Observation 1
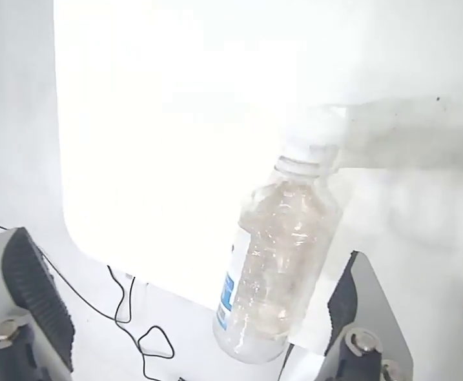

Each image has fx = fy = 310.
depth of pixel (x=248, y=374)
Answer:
105.3 cm, roughly.
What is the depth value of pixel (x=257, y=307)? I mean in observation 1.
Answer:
I'd say 23.2 cm.
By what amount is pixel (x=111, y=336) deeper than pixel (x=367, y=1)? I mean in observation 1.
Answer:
By about 102.8 cm.
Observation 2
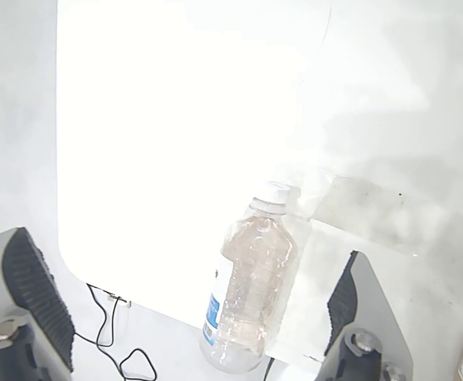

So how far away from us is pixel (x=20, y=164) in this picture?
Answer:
That's 117.9 cm.
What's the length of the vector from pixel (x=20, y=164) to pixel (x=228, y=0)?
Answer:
About 123.4 cm.
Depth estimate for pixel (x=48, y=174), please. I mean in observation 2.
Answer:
It's 114.7 cm away.
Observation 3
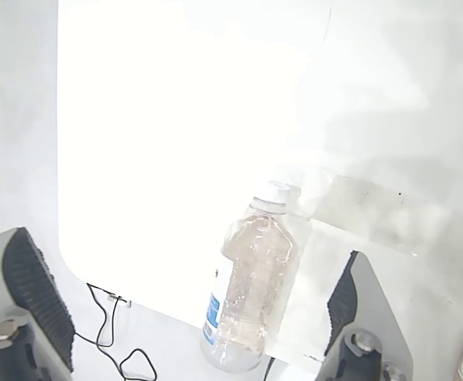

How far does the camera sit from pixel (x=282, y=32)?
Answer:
28.0 cm or so.
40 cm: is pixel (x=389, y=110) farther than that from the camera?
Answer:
No.
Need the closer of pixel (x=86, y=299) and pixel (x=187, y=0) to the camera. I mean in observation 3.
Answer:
It's pixel (x=187, y=0).
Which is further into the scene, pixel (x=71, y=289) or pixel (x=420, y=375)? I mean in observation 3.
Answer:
My answer is pixel (x=71, y=289).
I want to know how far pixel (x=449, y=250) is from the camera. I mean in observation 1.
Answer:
23.1 cm or so.
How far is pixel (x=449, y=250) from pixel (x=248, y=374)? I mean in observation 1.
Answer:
~103.7 cm
